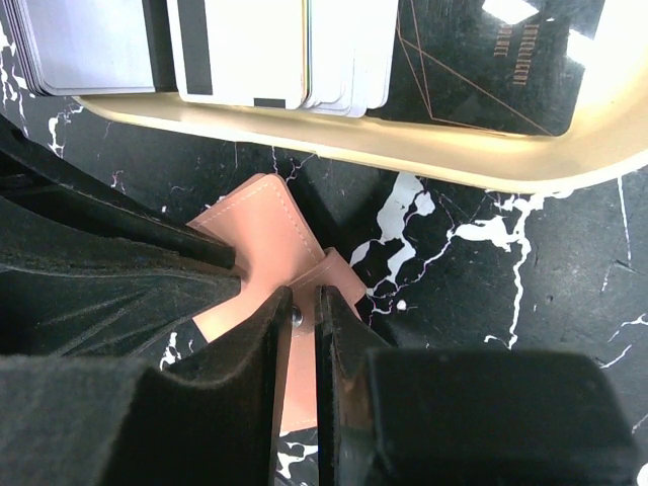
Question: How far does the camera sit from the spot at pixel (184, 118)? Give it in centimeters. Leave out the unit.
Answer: 12.1

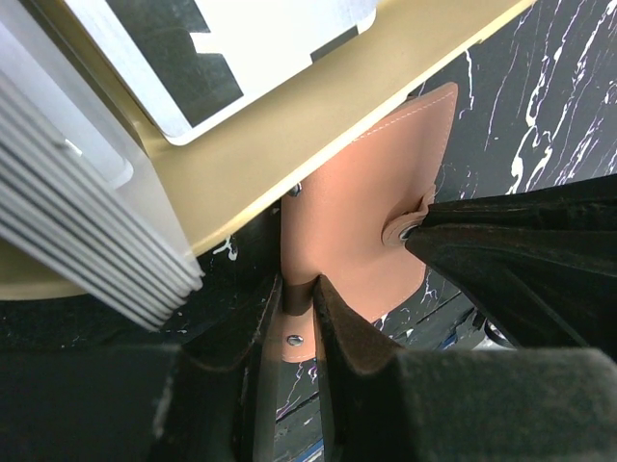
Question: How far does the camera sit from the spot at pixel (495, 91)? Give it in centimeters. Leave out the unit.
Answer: 18.6

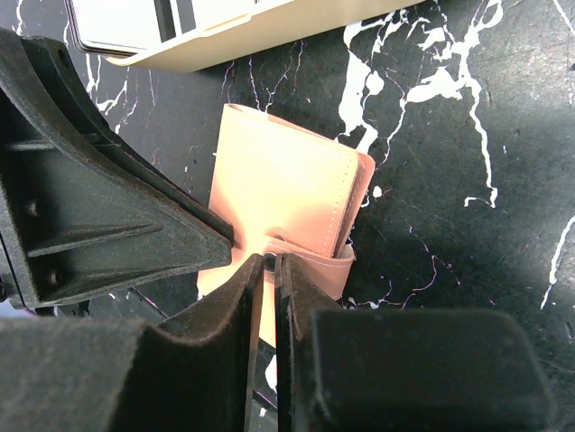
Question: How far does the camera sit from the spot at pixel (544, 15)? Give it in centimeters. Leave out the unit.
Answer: 10.8

